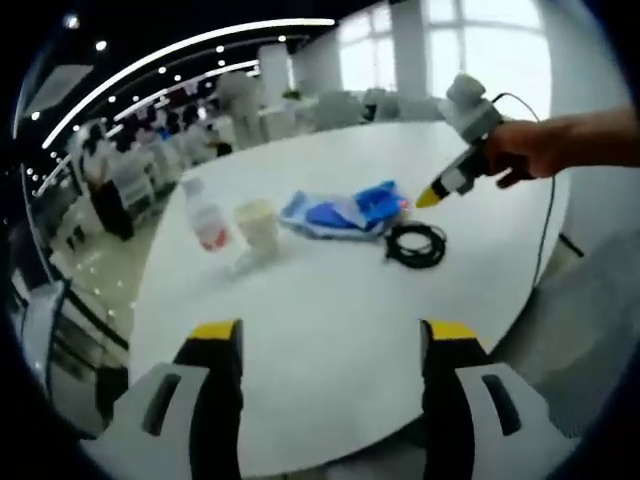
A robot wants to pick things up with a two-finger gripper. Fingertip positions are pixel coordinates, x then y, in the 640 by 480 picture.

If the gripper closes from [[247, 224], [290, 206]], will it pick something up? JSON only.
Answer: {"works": false, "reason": "finger_hits_object"}

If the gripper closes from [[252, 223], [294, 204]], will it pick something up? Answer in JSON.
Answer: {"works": false, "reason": "finger_hits_object"}

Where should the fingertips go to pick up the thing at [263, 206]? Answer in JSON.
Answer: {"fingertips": [[234, 232], [281, 216]]}

